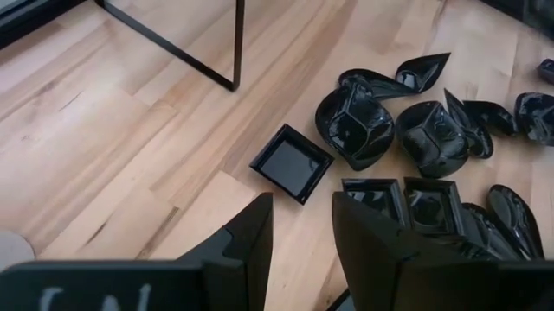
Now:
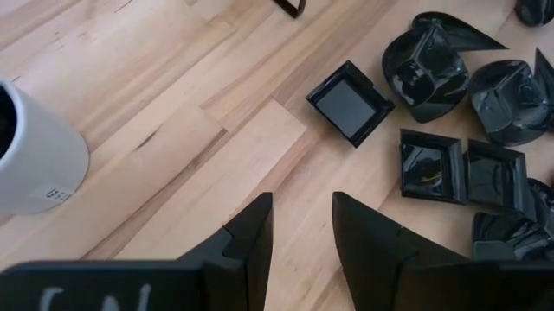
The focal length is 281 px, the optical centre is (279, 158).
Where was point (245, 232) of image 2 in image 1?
on the gripper
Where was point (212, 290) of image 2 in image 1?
on the gripper
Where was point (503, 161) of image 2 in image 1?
[439, 190]
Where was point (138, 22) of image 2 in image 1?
[81, 117]
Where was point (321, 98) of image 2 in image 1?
[265, 162]
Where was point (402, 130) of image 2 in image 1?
[343, 180]
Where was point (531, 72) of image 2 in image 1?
[444, 110]
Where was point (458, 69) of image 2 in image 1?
[380, 119]
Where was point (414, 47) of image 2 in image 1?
[343, 102]
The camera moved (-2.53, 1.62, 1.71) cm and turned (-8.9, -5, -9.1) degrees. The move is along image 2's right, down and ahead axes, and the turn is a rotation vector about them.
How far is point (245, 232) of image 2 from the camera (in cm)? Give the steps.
Same point in image 1: it moves with the camera, so can't triangulate
Estimated depth ≈ 7.2 cm
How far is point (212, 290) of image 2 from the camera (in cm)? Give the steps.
Same point in image 1: it moves with the camera, so can't triangulate
Estimated depth ≈ 4.0 cm
